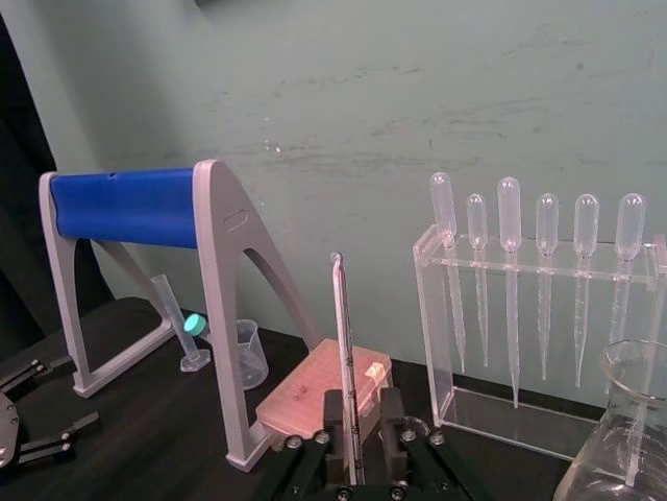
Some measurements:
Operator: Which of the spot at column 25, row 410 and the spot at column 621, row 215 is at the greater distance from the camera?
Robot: The spot at column 25, row 410.
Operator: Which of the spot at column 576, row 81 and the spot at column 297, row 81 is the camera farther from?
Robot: The spot at column 297, row 81.
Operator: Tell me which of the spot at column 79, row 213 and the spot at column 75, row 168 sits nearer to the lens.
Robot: The spot at column 79, row 213.
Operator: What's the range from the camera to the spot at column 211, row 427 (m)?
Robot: ~0.450 m.
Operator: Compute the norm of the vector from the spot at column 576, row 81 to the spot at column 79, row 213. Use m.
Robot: ~0.592 m.
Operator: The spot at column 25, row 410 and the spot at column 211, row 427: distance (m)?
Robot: ~0.288 m.
